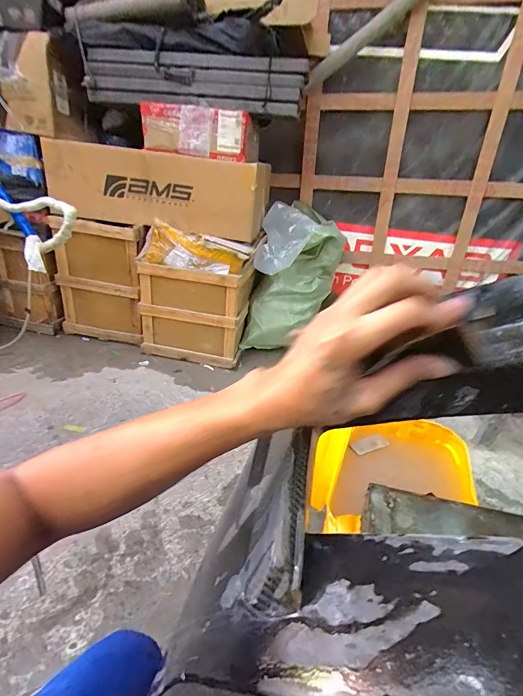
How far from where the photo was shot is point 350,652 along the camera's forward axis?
0.659ft

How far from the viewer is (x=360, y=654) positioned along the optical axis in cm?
19.6

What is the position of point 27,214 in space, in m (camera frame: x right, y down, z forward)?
(-1.061, -0.604, 1.638)

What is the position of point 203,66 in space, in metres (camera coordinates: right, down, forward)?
(-0.222, -1.084, 1.389)

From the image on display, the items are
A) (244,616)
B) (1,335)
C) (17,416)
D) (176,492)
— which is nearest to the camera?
(244,616)

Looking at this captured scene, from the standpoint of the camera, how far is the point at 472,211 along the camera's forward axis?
199.5cm

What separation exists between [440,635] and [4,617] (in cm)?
102.3

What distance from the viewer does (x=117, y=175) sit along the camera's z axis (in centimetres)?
159.7

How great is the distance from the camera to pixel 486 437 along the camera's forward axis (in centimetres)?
146.8

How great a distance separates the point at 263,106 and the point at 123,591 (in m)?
1.749

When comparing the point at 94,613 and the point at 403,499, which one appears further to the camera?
the point at 94,613

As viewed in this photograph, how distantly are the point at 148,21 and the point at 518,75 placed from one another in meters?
1.628

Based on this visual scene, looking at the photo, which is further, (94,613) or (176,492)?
(176,492)

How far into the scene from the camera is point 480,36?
182.5 cm

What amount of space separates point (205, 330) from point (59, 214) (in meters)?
0.847

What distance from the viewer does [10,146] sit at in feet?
5.451

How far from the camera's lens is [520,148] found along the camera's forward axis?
182.3cm

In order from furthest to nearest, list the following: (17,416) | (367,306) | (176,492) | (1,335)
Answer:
(1,335) > (17,416) > (176,492) > (367,306)

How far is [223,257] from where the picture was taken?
5.293 feet

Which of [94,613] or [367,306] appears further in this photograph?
[94,613]

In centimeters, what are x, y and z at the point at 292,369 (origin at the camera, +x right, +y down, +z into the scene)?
(2.3, 1.6, 26.9)

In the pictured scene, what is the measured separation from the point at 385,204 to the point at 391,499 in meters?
2.069

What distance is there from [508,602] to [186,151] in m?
1.770
